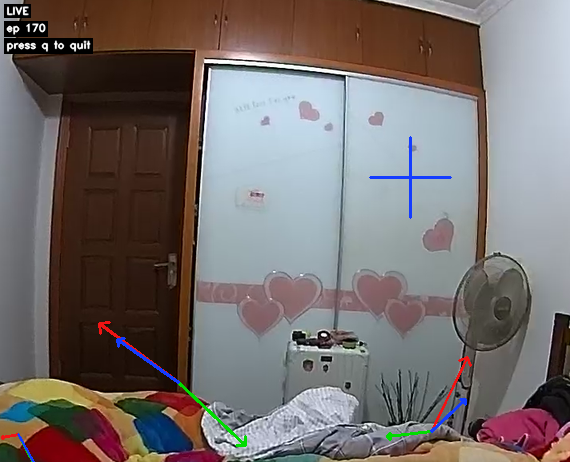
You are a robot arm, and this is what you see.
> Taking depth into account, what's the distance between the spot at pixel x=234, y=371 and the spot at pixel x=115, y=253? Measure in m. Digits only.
1.13
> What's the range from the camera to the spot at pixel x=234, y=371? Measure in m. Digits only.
2.37
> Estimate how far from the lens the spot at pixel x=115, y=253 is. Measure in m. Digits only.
2.93
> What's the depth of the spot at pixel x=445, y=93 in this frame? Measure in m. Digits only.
2.60
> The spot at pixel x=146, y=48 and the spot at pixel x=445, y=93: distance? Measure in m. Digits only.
1.61
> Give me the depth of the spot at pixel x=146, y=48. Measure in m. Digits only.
2.39
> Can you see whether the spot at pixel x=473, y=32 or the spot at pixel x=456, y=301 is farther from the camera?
spot at pixel x=473, y=32
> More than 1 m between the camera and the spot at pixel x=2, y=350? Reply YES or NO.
YES
